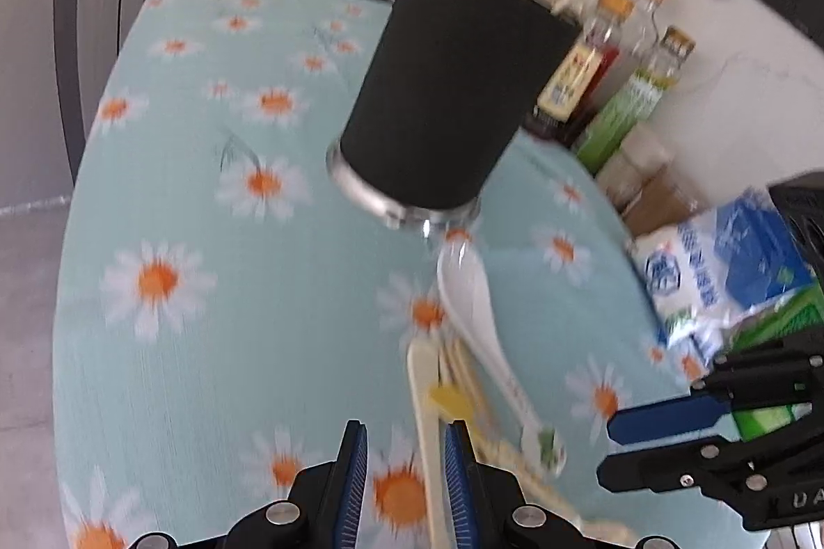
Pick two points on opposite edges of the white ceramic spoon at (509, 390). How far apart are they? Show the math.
Physical size ~ 14.5 cm
Opposite edges: (444, 244), (548, 476)
Size in pixels = sqrt((548 - 444)**2 + (476 - 244)**2) = 254 px
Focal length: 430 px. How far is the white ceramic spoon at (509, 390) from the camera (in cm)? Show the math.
Depth = focal length * physical size / size in pixels = 430 * 14.5 / 254 = 24.5 cm
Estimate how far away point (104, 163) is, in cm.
21.7
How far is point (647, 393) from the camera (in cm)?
28.3
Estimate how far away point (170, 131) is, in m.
0.252
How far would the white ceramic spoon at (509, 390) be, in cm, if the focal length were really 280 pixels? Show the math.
Depth = focal length * physical size / size in pixels = 280 * 14.5 / 254 = 16.0 cm
